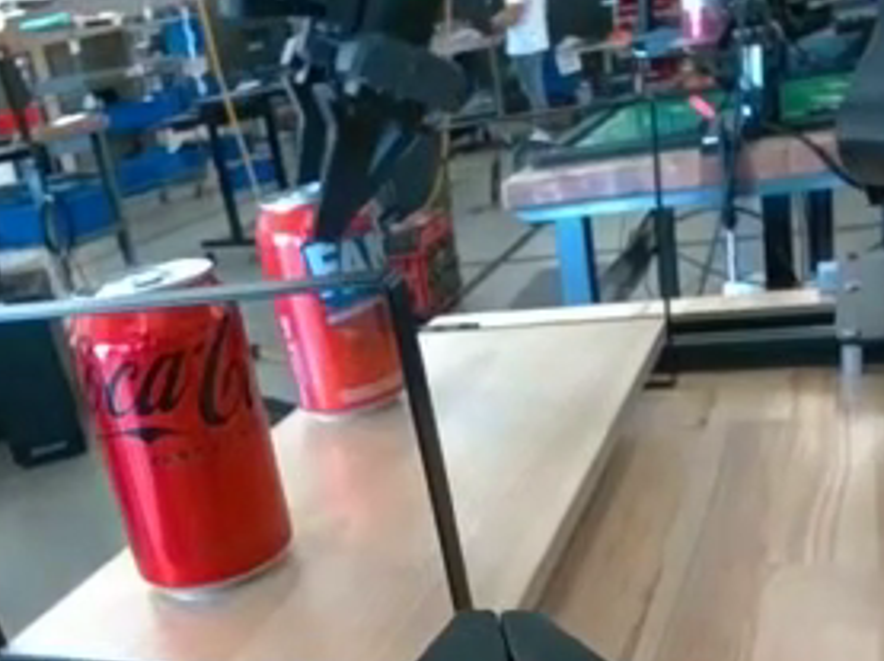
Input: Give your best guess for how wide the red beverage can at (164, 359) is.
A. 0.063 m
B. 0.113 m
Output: A
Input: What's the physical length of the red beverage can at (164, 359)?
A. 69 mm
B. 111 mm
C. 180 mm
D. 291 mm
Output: B
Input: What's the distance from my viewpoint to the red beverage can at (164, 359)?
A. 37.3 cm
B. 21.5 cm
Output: A
